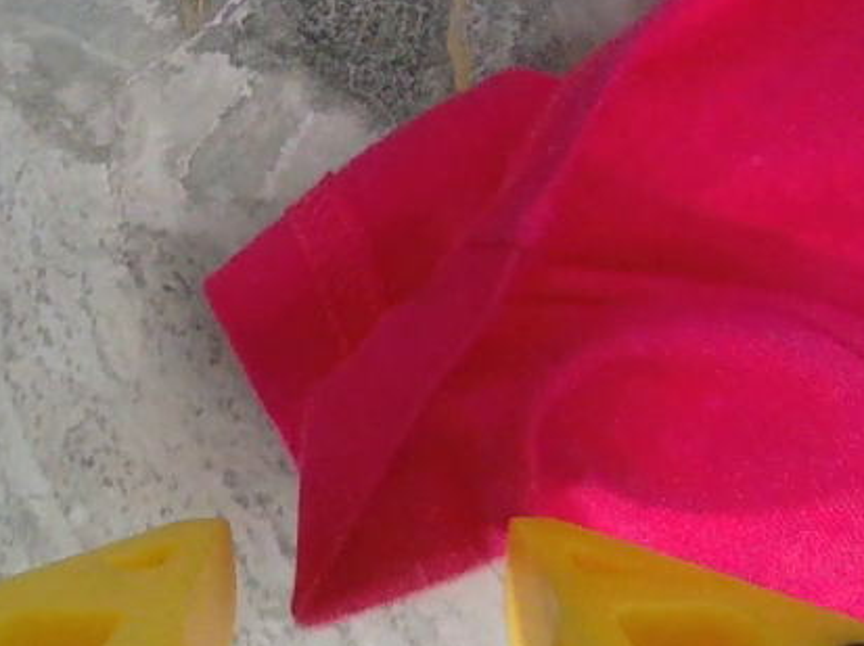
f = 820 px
How much should the end effector move right or left, up or down, and forward or back to get to the red cloth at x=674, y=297 (cm)?
=> 4.6 centimetres to the right / 1.3 centimetres up / 4.0 centimetres forward
